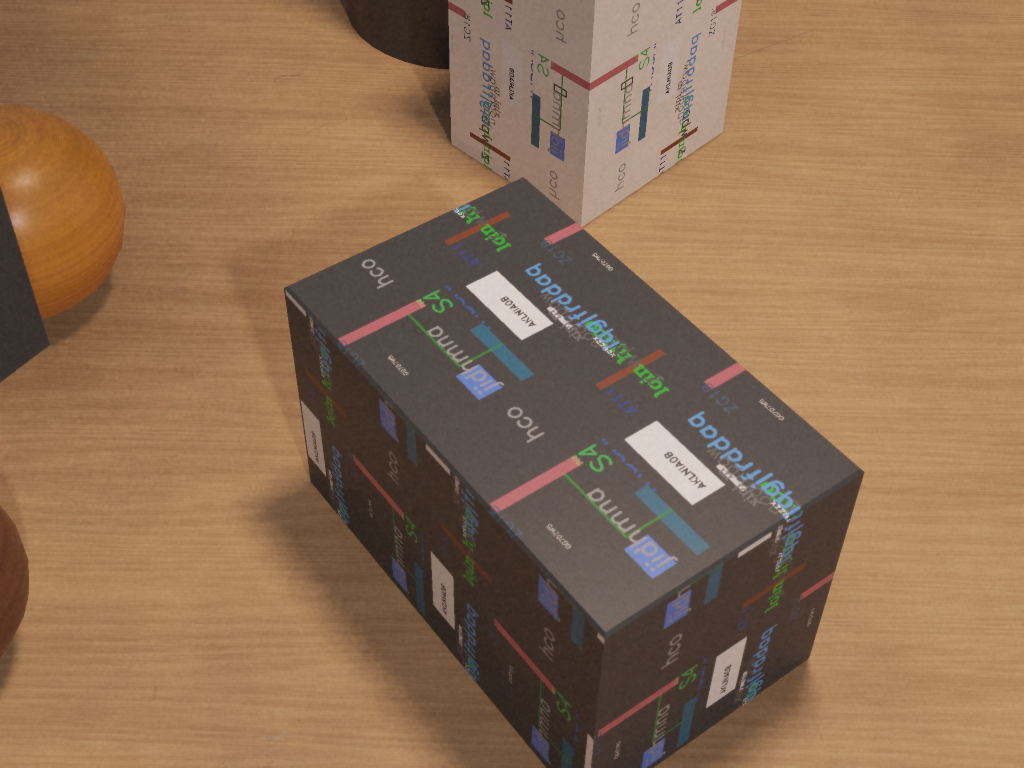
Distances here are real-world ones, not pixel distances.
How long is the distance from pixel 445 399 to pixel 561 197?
0.536 ft

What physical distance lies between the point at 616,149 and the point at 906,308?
0.10m

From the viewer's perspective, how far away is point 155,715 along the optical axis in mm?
346

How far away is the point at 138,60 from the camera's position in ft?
1.73

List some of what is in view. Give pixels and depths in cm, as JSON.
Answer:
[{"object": "box", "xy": [567, 478], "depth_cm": 30.3}]

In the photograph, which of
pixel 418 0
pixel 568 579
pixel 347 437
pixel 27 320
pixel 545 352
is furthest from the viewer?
pixel 418 0

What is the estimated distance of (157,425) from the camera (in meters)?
0.41

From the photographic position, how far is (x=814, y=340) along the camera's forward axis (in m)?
0.43

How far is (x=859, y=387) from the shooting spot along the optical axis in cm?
42.1

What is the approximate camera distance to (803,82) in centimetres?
52.2

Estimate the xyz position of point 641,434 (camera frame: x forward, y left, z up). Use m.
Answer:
(0.311, -0.028, -0.011)

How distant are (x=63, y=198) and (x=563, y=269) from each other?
148 mm

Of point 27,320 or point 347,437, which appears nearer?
point 27,320

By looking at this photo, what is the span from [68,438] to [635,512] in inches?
7.21

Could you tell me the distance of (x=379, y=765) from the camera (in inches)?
13.32

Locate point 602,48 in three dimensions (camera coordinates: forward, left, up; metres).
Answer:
(0.421, -0.026, 0.096)

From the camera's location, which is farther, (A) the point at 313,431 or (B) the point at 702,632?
(A) the point at 313,431

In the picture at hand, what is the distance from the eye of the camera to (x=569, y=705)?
12.11 inches
